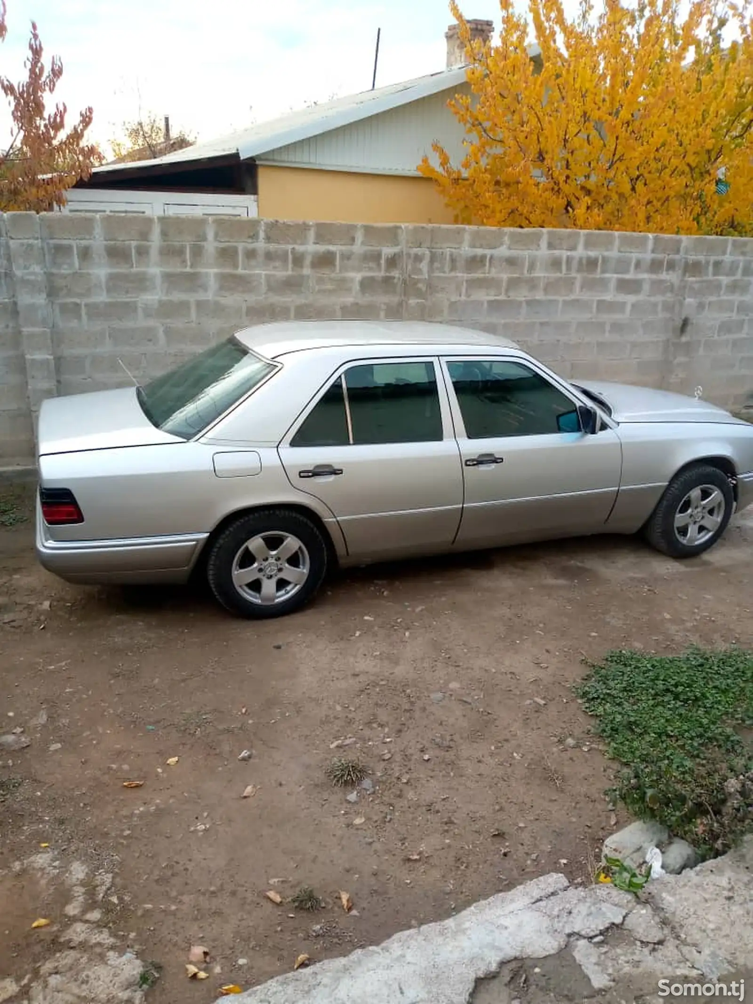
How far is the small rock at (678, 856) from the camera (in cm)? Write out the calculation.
Edges: (662, 857), (698, 857)
Physical size ≈ 13.5 cm
Size in pixels = 698 - 662 = 36 px
Focal length ≈ 790 px
Distance from the camera = focal length × physical size / size in pixels = 790 × 13.5 / 36 = 296.2 cm
